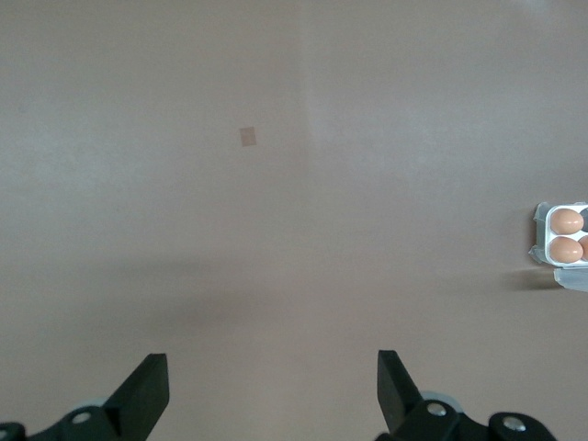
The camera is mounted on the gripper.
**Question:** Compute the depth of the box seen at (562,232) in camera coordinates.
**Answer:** The box seen at (562,232) sits about 0.556 meters away.

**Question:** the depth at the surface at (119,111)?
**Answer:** 0.576 meters.

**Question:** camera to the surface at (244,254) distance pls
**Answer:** About 0.599 meters.

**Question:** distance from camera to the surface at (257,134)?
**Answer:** That's 0.580 meters.

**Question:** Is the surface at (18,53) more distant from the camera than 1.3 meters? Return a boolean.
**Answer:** false

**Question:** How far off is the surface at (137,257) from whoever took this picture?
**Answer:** Close to 0.600 meters.

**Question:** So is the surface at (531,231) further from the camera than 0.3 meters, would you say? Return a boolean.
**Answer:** true

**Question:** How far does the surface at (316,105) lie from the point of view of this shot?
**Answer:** Close to 0.575 meters.

